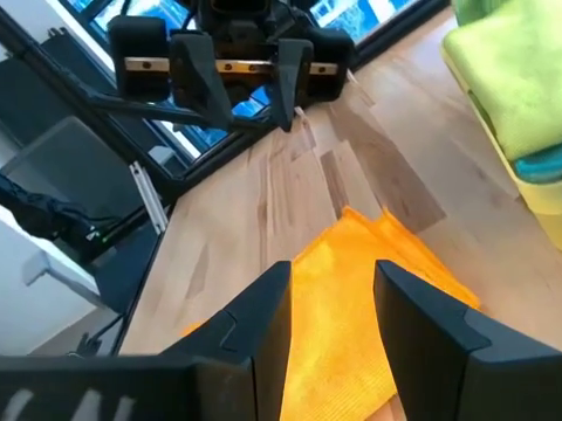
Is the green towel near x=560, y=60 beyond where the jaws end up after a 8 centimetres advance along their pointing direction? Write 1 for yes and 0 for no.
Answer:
1
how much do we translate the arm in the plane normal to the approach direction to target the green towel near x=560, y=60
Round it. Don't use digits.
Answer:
Right fifteen centimetres, then up six centimetres.
